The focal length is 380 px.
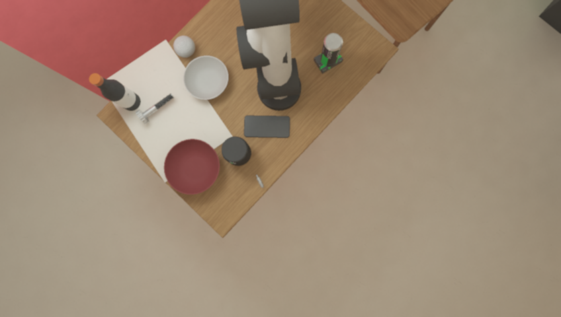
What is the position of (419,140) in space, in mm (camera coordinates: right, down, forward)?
(775, -101, 2117)

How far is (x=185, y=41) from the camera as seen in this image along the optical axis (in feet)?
3.869

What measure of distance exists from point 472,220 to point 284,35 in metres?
1.698

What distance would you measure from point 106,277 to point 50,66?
1.239 meters

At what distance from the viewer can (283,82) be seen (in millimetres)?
1058

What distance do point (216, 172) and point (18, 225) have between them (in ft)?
5.366

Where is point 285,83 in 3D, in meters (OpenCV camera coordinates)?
(0.014, -0.210, 1.065)

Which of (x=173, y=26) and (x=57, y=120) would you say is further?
(x=57, y=120)

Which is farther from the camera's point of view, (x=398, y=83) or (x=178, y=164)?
(x=398, y=83)

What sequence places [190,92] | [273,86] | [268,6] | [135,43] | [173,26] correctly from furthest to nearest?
[173,26] > [135,43] > [190,92] > [273,86] > [268,6]

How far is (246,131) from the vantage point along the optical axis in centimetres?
119.8

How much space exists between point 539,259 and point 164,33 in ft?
7.297

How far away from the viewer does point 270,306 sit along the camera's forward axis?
203.8cm

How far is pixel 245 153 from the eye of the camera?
110.2 cm

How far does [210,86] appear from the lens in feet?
4.005

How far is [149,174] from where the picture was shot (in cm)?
214.1

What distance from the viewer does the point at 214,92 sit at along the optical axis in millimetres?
1214
